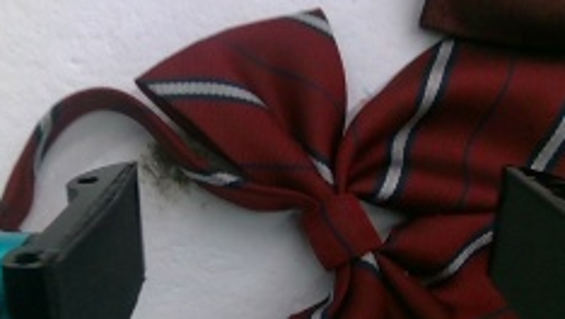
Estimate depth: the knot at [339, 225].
The knot at [339, 225] sits about 12.8 centimeters away.

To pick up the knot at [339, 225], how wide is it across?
1.5 centimeters, roughly.

